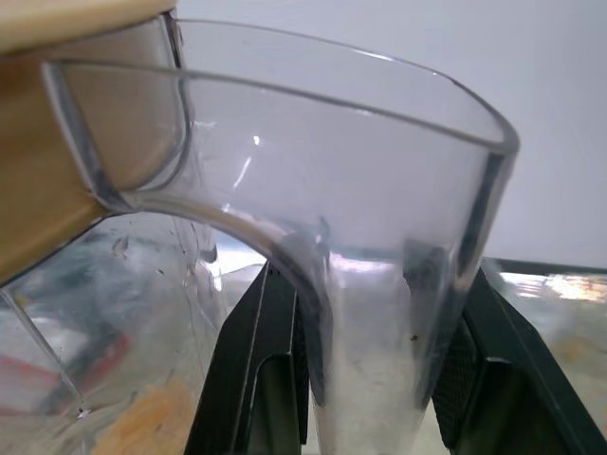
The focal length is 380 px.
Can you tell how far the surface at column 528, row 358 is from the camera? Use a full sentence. Seen from the camera, the surface at column 528, row 358 lies at a depth of 6.0 centimetres.
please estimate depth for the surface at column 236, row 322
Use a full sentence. As far as I can tell, the surface at column 236, row 322 is 6.5 centimetres from the camera.
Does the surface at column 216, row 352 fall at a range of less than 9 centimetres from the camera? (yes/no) yes
